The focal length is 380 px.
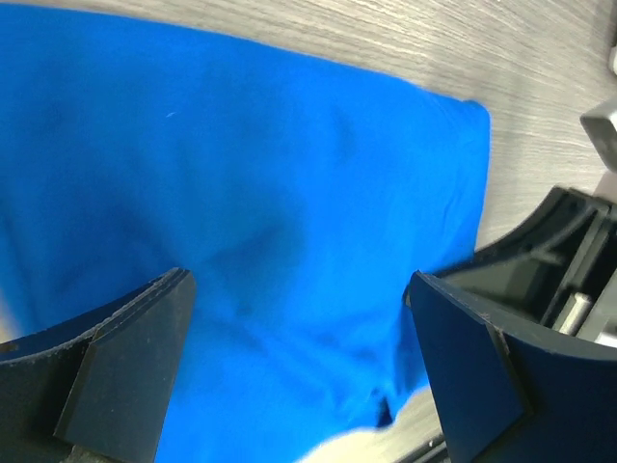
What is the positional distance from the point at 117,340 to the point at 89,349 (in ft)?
0.036

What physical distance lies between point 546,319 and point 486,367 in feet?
0.536

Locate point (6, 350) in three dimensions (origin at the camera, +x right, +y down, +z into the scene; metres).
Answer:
(-0.058, 0.022, 0.071)

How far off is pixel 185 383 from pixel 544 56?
37.1cm

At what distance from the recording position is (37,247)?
125 mm

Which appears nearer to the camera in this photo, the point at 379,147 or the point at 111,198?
the point at 111,198

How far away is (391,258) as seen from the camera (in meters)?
0.228

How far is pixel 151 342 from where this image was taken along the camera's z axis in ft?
0.357

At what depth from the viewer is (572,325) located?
0.698ft

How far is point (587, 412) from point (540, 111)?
1.163 ft

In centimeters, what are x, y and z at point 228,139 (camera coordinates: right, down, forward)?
(-3.2, -3.7, 15.1)

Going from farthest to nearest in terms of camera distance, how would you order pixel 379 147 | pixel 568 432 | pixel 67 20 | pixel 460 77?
pixel 460 77 → pixel 379 147 → pixel 67 20 → pixel 568 432

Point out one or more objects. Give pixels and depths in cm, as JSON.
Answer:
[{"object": "blue cloth", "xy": [241, 164], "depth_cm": 15.6}]

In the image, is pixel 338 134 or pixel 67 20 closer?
pixel 67 20

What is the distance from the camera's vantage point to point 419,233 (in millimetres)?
241

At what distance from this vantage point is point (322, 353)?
207 mm

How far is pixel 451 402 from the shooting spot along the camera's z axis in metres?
0.108

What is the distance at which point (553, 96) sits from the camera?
35.0cm
